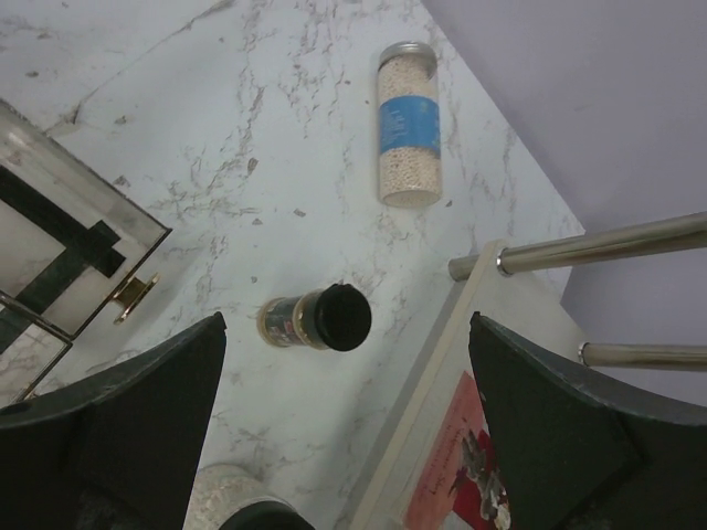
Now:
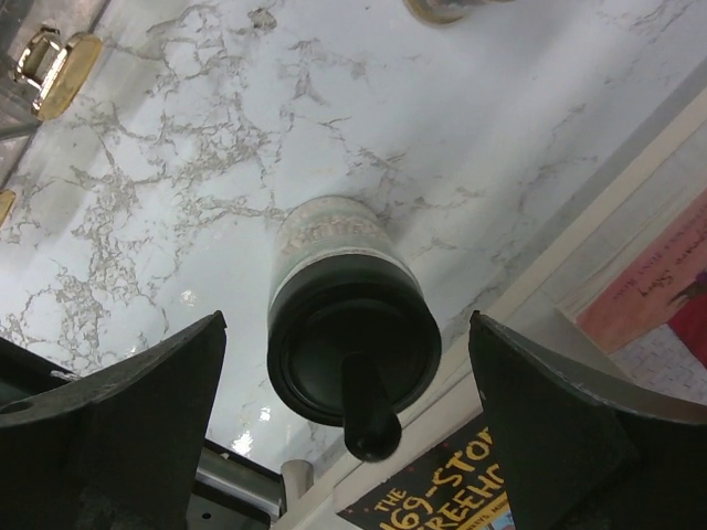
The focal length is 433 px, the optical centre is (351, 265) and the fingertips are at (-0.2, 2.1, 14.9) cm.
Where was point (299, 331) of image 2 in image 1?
out of view
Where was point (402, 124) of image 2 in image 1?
[266, 408]
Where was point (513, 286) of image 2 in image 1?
[358, 511]
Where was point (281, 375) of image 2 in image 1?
out of view
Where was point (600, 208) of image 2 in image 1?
[396, 443]
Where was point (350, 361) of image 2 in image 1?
out of view
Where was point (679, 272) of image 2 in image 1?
[447, 473]
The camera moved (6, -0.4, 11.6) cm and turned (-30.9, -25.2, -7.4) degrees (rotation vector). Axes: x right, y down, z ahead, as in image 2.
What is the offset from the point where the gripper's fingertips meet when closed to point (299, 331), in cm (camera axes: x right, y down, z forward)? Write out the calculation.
Match in image 1: out of view, so can't triangulate
Depth ≈ 14.1 cm
Right of the camera = (x - centre x) × depth / focal length = (299 - 351) × 14.1 / 433 = -1.7 cm
Down from the camera = (y - centre y) × depth / focal length = (331 - 265) × 14.1 / 433 = 2.1 cm
From the fingertips = (right, down, depth) - fingertips = (-1.7, 2.1, 14.1) - (-0.2, 2.1, 14.9) = (-1.5, 0.0, -0.8) cm
Between the fingers? yes
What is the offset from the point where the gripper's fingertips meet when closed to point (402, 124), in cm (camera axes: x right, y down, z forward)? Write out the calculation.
Match in image 1: (266, 408)
Lens distortion: small
Corrected for the turn = (266, 408) rotated by (30.9, 25.2, 7.4) degrees = (462, 166)
Shift in x = 462 - 402 = 60 px
Pixels from centre = 462 - 351 = 111 px
Depth = (focal length × move right - pixels from centre × move ahead) / shift = (433 × 6 - 111 × 11.6) / 60 = (2598 - 1287.6) / 60 = 1310.4 / 60 = 21.8 cm
Right of the camera = (x - centre x) × depth / focal length = (402 - 351) × 21.8 / 433 = 2.6 cm
Down from the camera = (y - centre y) × depth / focal length = (124 - 265) × 21.8 / 433 = -7.1 cm
From the fingertips = (right, down, depth) - fingertips = (2.6, -7.1, 21.8) - (-0.2, 2.1, 14.9) = (2.8, -9.2, 6.9) cm
Between the fingers? no
